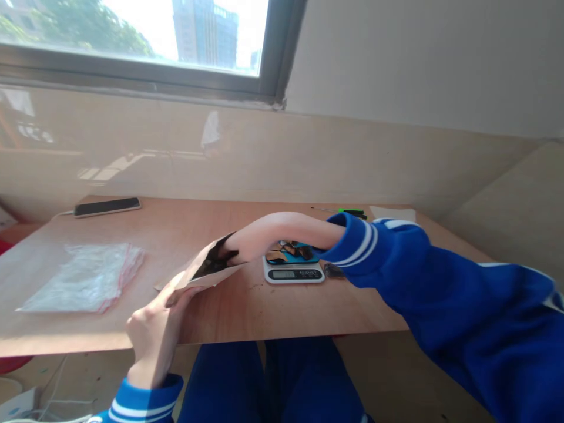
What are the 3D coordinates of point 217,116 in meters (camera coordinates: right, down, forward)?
(-0.398, -0.774, 1.111)

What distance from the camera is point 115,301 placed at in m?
0.29

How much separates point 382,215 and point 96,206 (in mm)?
974

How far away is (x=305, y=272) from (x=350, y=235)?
11.65 inches

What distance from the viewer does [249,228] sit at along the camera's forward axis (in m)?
0.21

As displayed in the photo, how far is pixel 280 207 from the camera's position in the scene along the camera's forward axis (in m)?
0.68

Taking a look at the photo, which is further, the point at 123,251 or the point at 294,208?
the point at 294,208

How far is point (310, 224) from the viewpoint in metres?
0.19

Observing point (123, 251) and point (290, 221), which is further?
point (123, 251)

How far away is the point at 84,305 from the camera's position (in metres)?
0.27

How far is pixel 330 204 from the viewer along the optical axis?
2.332 feet

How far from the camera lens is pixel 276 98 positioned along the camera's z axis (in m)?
0.47

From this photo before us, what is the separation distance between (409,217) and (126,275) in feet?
2.94

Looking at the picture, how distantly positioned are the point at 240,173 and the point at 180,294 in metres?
0.52

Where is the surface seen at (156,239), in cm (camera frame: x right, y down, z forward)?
(-32.2, 9.7, 44.4)

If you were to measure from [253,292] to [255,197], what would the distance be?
0.40 m

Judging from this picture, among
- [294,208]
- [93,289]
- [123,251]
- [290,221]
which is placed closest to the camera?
[290,221]

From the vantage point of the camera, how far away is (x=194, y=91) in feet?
1.39

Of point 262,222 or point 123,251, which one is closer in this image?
point 262,222

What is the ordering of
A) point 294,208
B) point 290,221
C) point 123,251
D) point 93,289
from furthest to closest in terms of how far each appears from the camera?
point 294,208 → point 123,251 → point 93,289 → point 290,221

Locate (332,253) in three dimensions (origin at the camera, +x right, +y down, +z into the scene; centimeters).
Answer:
(4.4, 5.1, 17.6)

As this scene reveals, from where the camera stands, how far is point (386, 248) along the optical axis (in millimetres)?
176

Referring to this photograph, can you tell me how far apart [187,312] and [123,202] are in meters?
0.50
